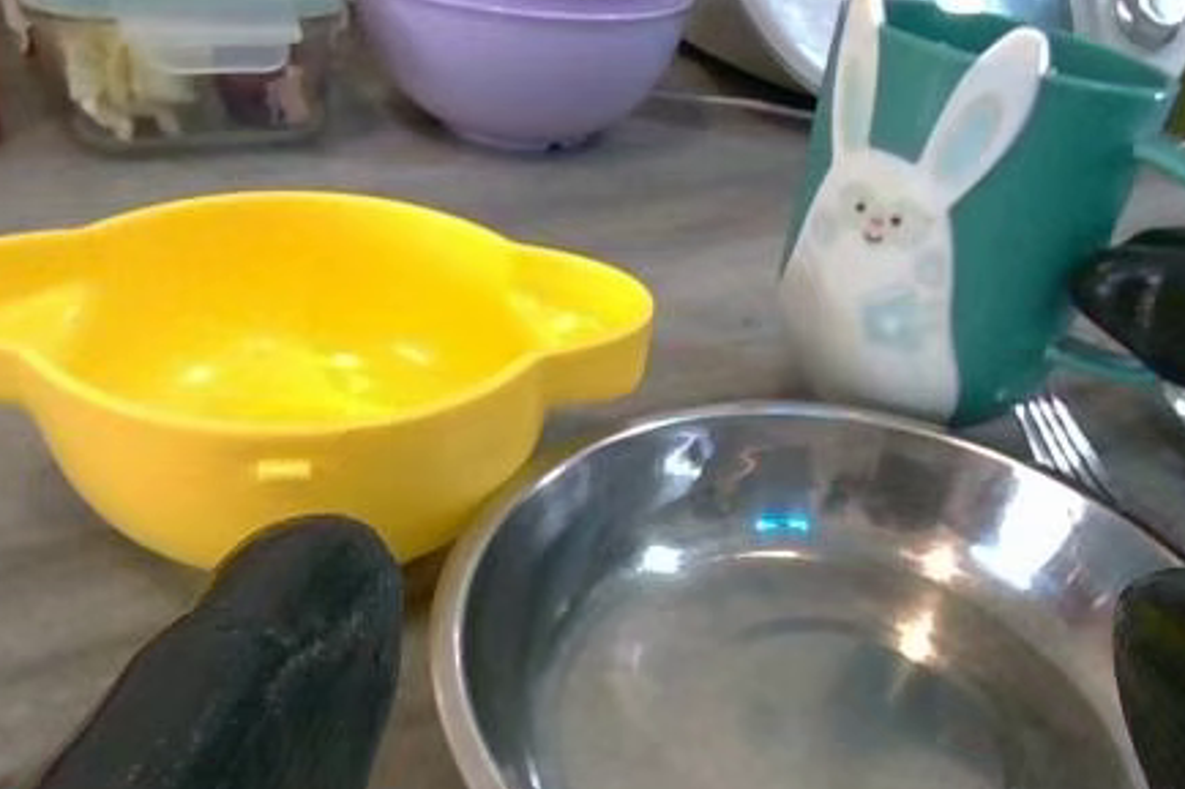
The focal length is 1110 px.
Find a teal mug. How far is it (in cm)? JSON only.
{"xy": [981, 143], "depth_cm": 22.9}
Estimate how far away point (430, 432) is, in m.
0.192
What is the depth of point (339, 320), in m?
0.261
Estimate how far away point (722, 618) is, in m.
0.232
